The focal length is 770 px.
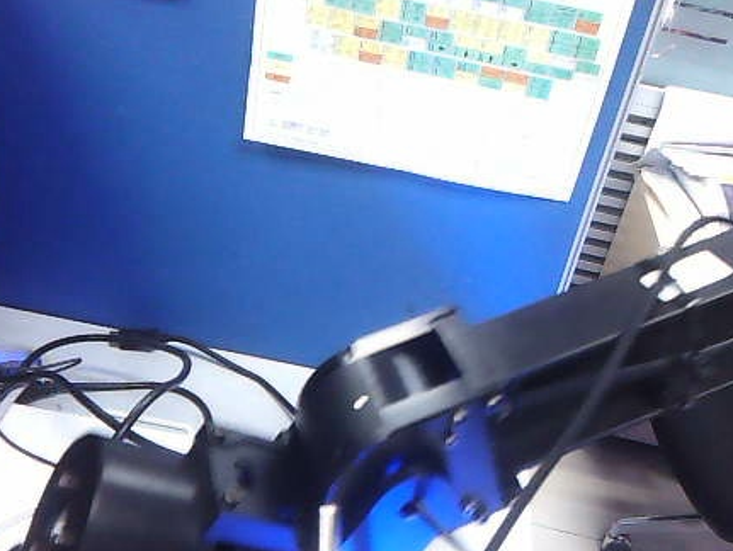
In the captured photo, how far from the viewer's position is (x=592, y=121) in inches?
25.52

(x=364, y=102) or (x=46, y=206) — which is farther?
(x=46, y=206)

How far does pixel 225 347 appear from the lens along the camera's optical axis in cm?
80.9

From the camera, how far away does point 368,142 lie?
0.68 m

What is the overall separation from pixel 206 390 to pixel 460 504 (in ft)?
1.84

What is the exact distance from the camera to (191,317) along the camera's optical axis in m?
0.80

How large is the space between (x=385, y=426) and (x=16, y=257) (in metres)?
0.67

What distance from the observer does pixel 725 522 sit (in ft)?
3.79

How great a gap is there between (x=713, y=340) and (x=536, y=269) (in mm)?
457

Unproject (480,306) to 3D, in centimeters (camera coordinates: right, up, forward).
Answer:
(11.0, -3.0, 73.9)

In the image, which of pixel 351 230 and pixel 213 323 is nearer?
pixel 351 230

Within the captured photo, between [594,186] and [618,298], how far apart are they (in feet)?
1.41

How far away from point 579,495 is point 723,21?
1144mm

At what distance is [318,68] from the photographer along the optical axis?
25.58 inches

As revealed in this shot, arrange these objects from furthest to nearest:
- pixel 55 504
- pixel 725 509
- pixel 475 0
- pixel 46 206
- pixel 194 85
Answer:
pixel 725 509
pixel 46 206
pixel 194 85
pixel 475 0
pixel 55 504

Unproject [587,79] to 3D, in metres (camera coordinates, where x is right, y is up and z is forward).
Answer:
(0.183, 0.163, 0.634)

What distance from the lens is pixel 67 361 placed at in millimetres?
767

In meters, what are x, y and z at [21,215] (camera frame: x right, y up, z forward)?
(-0.336, 0.059, 0.773)

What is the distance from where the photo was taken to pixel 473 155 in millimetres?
671

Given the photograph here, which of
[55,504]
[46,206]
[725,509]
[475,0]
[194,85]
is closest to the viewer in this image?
[55,504]

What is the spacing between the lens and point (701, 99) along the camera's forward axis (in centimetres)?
185.5

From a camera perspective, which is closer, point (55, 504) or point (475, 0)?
point (55, 504)

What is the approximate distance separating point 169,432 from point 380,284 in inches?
9.36
